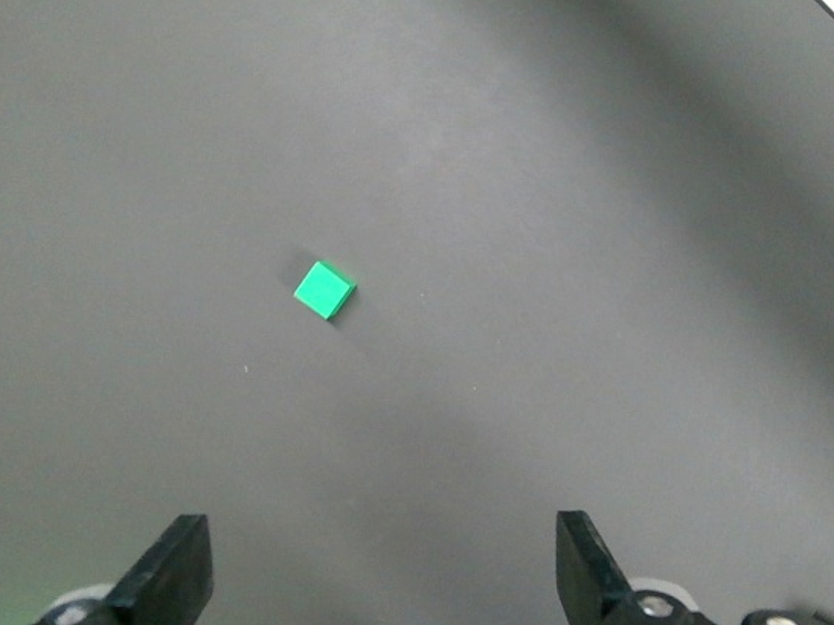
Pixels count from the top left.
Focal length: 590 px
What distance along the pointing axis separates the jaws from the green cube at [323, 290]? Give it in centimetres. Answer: about 36 centimetres
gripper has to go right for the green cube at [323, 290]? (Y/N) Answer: N
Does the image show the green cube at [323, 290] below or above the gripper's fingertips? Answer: above
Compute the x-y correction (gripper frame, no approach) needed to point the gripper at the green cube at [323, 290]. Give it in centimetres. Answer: 8 centimetres left, then 6 centimetres up
